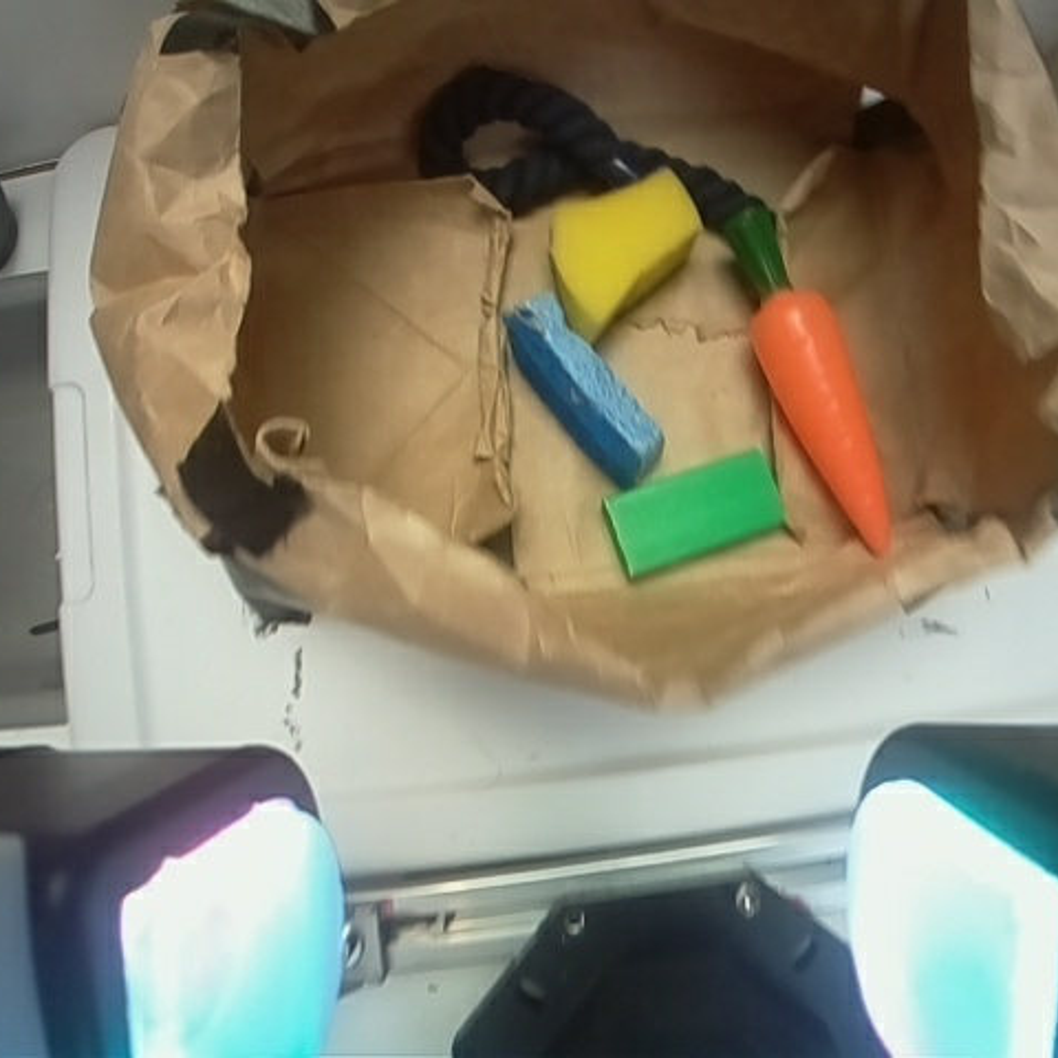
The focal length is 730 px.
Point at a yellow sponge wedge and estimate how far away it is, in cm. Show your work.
Position in the image: (618, 243)
Endpoints: (556, 279), (699, 230)
Size in pixels = √((699 − 556)² + (279 − 230)²) = 151 px
Real size ≈ 5.4 cm
Depth = focal length × real size / size in pixels = 730 × 5.4 / 151 = 26.1 cm
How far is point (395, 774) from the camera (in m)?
0.26
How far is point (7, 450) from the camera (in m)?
0.28
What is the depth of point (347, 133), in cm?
26.1
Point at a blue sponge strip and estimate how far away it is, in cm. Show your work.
Position in the image: (598, 413)
Endpoints: (517, 309), (647, 473)
Size in pixels = √((647 − 517)² + (473 − 309)²) = 209 px
Real size ≈ 7.1 cm
Depth = focal length × real size / size in pixels = 730 × 7.1 / 209 = 24.8 cm
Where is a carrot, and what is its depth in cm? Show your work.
Position in the image: (794, 331)
Endpoints: (796, 436), (865, 408)
Size in pixels = √((865 − 796)² + (436 − 408)²) = 74 px
Real size ≈ 2.5 cm
Depth = focal length × real size / size in pixels = 730 × 2.5 / 74 = 24.7 cm
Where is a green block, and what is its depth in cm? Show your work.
Position in the image: (686, 516)
Endpoints: (616, 539), (775, 486)
Size in pixels = √((775 − 616)² + (539 − 486)²) = 168 px
Real size ≈ 6.0 cm
Depth = focal length × real size / size in pixels = 730 × 6.0 / 168 = 26.1 cm
